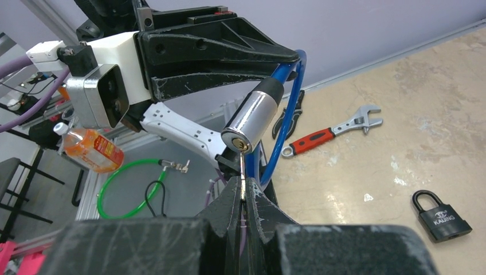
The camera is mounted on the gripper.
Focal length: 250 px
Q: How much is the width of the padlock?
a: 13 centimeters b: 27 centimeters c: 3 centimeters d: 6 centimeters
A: d: 6 centimeters
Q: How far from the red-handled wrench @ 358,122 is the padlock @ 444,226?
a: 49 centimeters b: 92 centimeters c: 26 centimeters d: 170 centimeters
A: c: 26 centimeters
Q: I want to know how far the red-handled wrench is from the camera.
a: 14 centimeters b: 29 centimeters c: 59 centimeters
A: c: 59 centimeters
